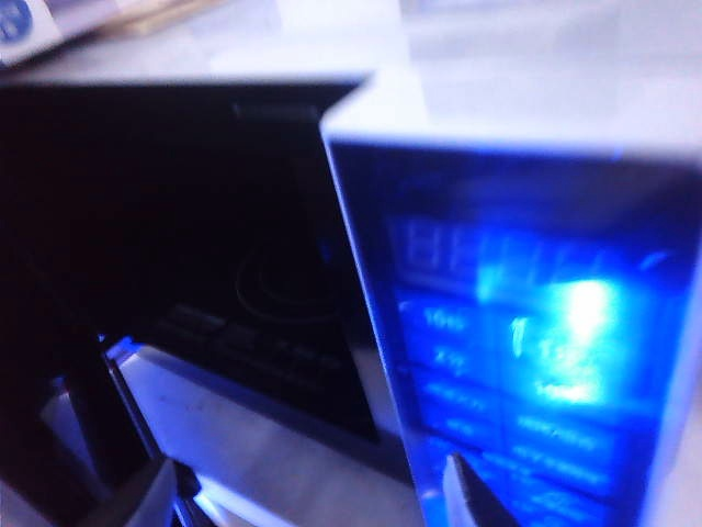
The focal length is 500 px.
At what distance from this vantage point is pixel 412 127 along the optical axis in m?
0.112

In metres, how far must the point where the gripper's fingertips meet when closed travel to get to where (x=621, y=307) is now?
0.073

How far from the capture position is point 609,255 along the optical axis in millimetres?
104

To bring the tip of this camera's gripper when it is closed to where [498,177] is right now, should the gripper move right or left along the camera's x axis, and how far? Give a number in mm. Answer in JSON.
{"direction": "right", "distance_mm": 39}

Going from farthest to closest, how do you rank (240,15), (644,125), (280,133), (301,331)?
1. (301,331)
2. (240,15)
3. (280,133)
4. (644,125)

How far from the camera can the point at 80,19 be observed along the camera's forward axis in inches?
10.95

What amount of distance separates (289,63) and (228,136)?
0.135ft

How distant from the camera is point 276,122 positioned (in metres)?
0.180

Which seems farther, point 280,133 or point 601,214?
point 280,133

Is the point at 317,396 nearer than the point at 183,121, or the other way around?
the point at 183,121

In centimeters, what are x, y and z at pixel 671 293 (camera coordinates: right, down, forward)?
(6.4, 0.6, 10.1)

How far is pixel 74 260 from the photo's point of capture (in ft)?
1.304

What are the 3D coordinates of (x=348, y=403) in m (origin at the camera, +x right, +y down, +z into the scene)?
(-0.006, 0.096, 0.340)

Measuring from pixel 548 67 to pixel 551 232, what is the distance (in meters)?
0.041

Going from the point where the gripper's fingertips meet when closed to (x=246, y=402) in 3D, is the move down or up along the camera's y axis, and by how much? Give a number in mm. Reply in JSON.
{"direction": "down", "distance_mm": 80}

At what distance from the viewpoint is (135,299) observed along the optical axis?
1.495 ft

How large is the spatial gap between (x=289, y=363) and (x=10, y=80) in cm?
24.6

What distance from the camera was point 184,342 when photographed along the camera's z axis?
433 millimetres

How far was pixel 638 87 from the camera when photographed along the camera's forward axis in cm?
9.9

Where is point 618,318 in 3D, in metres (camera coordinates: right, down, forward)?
(0.058, 0.013, 0.112)

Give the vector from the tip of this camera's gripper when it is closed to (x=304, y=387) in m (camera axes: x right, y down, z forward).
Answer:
(-0.030, 0.053, 0.266)

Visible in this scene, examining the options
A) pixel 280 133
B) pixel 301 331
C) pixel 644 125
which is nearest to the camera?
pixel 644 125

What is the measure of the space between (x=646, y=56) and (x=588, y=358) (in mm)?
70

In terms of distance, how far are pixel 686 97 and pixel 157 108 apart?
18.9 cm

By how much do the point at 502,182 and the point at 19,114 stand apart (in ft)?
0.907

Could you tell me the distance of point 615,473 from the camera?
0.467 feet

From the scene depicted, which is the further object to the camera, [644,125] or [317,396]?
[317,396]
